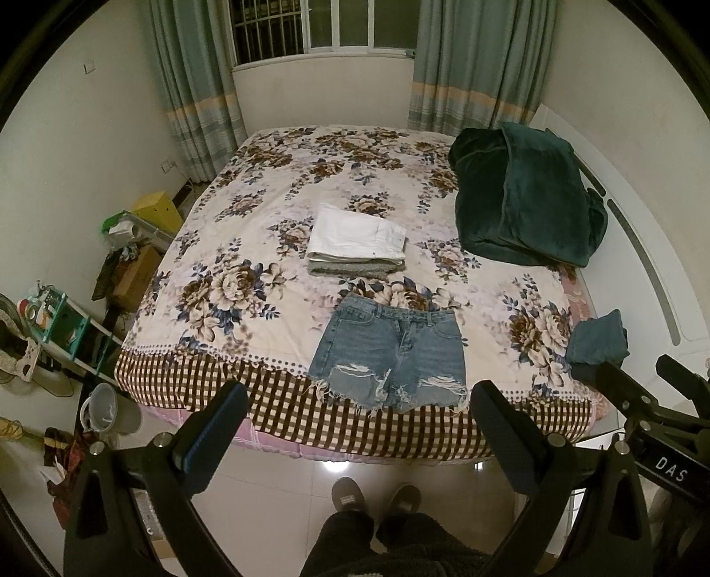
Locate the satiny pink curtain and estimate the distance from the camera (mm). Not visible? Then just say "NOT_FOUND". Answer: NOT_FOUND
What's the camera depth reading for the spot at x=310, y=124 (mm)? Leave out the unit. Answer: 1704
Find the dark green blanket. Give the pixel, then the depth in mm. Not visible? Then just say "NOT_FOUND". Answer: x=527, y=195, 823 mm
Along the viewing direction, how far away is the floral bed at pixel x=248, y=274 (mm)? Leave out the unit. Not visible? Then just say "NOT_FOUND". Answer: 909
